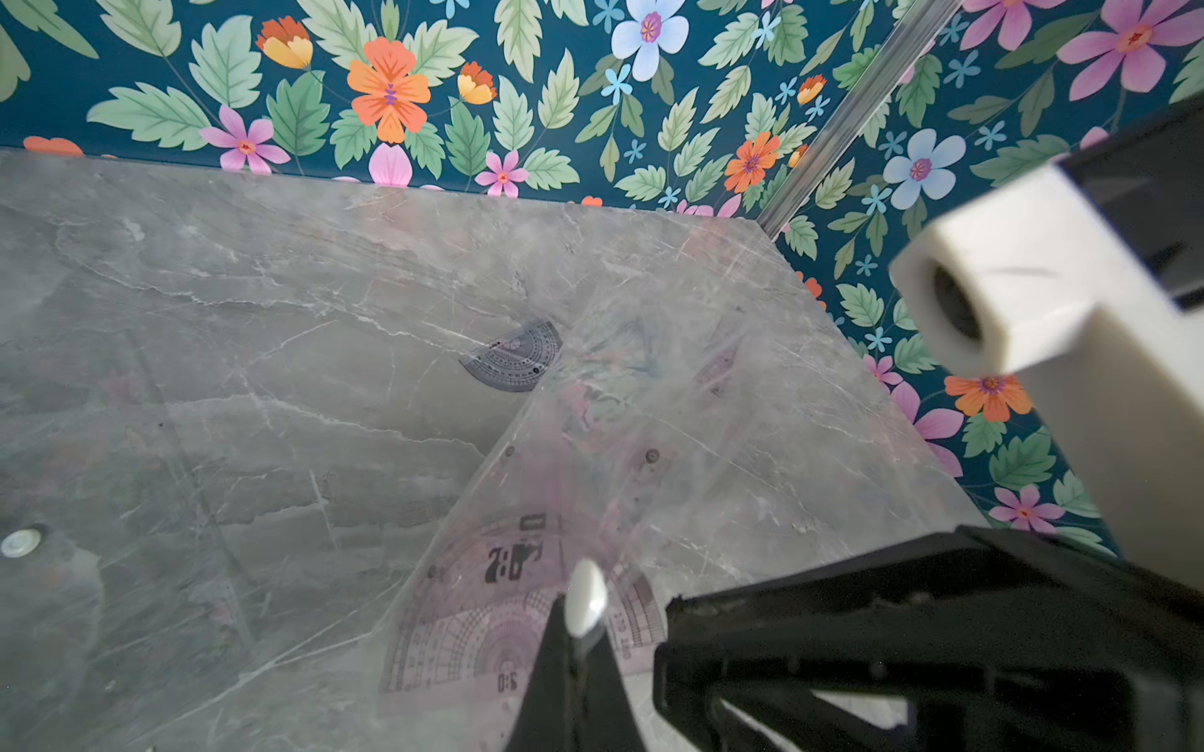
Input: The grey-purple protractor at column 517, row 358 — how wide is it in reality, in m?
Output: 0.054 m
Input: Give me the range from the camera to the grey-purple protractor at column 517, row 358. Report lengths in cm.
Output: 36.7 cm
